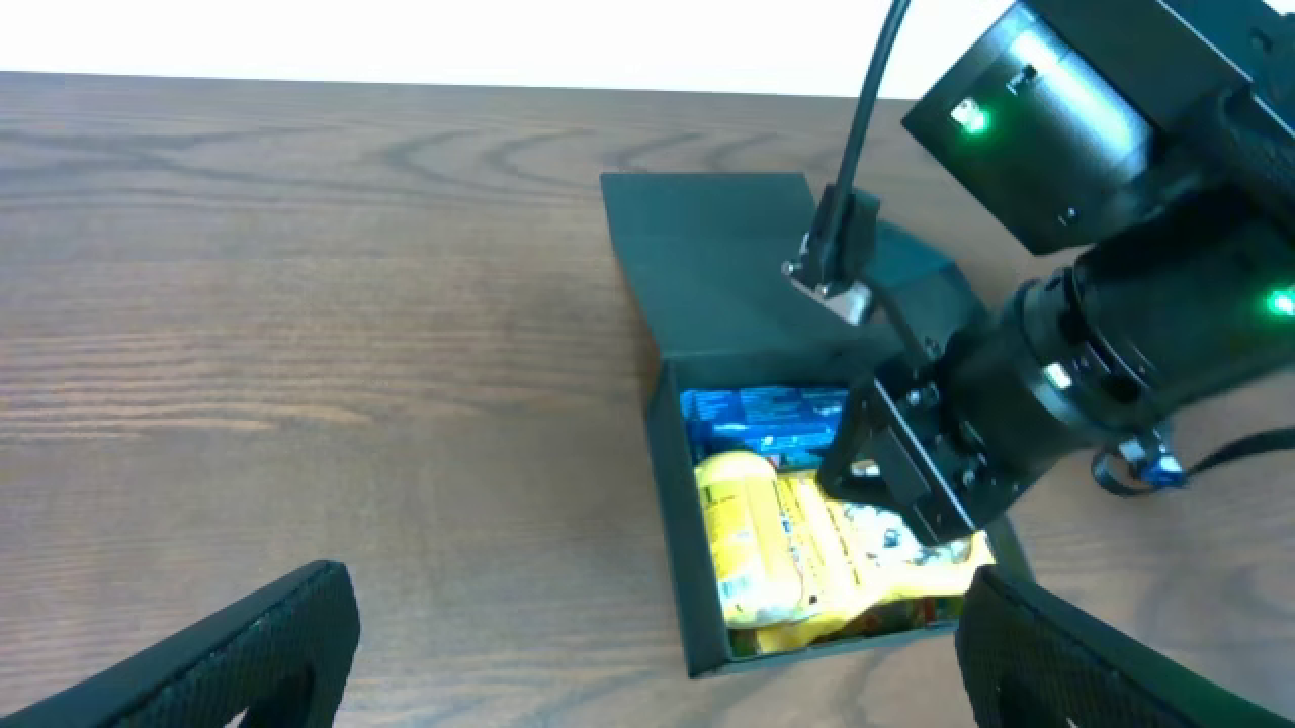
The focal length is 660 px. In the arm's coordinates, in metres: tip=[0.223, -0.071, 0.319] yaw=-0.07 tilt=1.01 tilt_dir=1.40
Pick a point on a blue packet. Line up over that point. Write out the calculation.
Blue packet: at (771, 421)
Spot straight below the gripper: (548, 719)
Gap right in the picture ≈ 0.132 m
Gap up in the picture ≈ 0.180 m
Picture right, in the arm's axes = (cos(yaw), sin(yaw)) = (cos(-0.07), sin(-0.07)) = (0.998, -0.070)
Picture up, in the arm's axes = (-sin(yaw), cos(yaw)) = (0.070, 0.998)
Move = gap right · picture right + gap up · picture up = 0.132 · (0.998, -0.070) + 0.180 · (0.070, 0.998) = (0.144, 0.170) m
Goal = tip + move = (0.223, -0.071) + (0.144, 0.170) = (0.367, 0.099) m
Length of the move = √(0.144² + 0.170²) = 0.223 m
Lined up before moving (within 0.02 m)? 0.223 ≥ 0.02, so no
